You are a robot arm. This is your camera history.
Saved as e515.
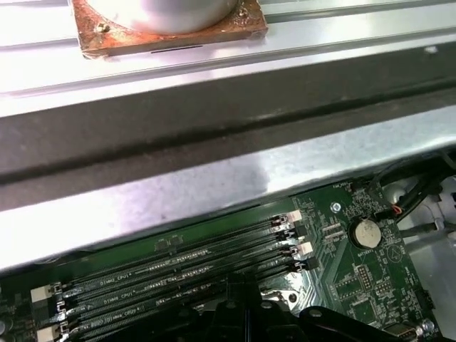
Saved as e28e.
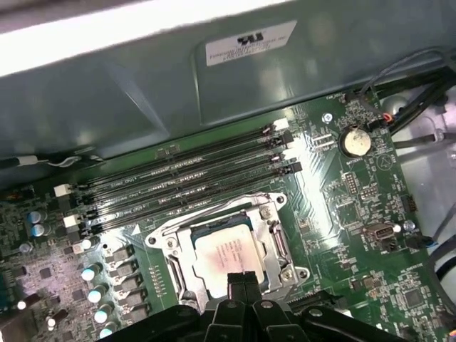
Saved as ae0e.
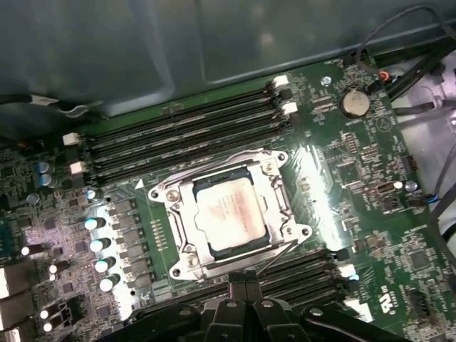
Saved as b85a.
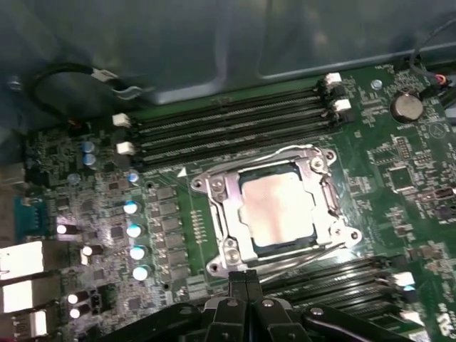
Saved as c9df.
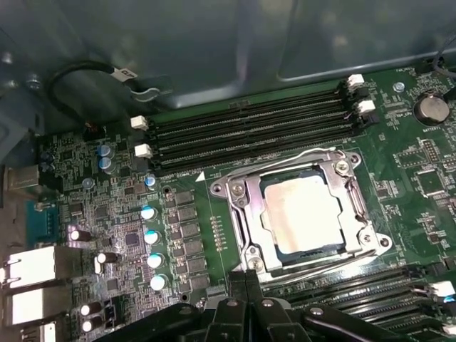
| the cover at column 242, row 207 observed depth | 18 cm |
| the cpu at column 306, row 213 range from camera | 17 cm |
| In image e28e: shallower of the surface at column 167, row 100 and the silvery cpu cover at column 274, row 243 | The surface at column 167, row 100 |
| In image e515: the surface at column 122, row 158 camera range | 4 cm |
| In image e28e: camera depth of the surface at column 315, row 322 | 10 cm |
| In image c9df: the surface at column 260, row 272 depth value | 16 cm |
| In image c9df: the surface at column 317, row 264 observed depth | 17 cm |
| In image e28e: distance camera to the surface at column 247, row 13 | 6 cm |
